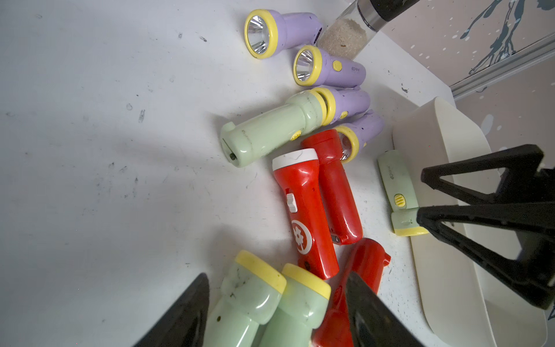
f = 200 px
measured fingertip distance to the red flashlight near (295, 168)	102 mm.
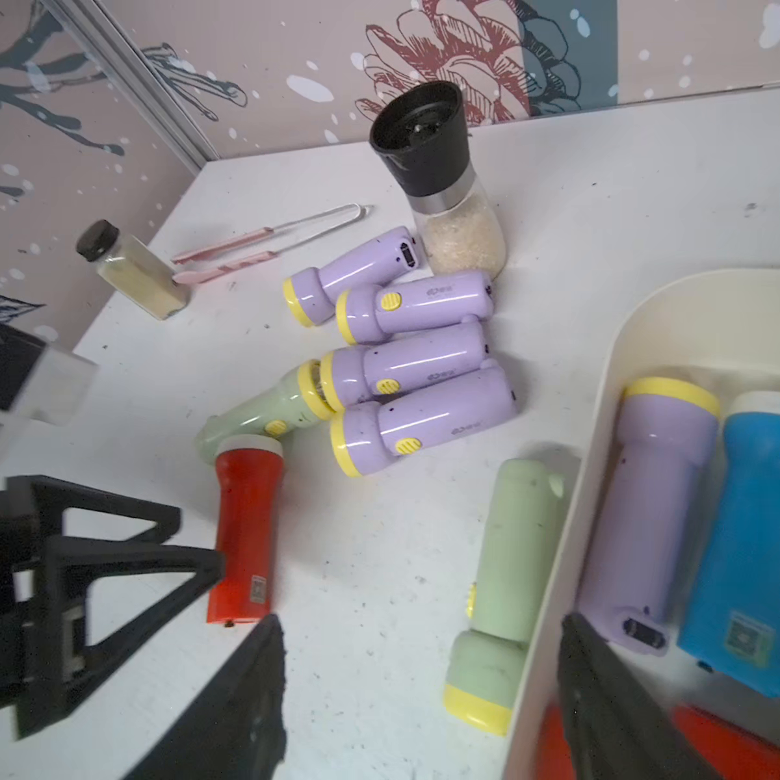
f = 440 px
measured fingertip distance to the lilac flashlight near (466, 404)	187 mm.
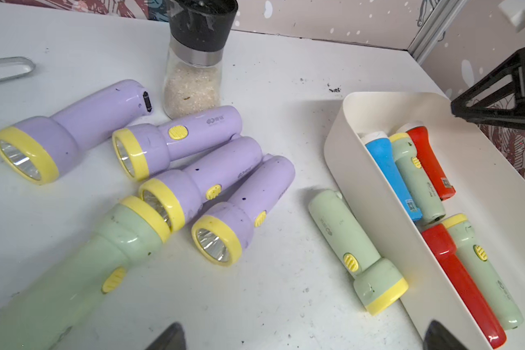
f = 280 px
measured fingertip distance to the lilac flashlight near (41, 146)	235 mm.
